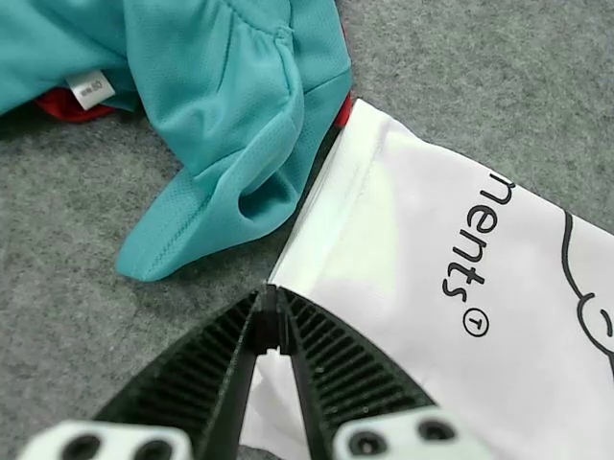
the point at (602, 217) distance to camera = 21 centimeters
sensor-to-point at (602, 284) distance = 20 centimeters
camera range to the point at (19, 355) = 16 centimeters
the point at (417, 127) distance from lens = 21 centimeters
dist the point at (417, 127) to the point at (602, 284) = 11 centimeters
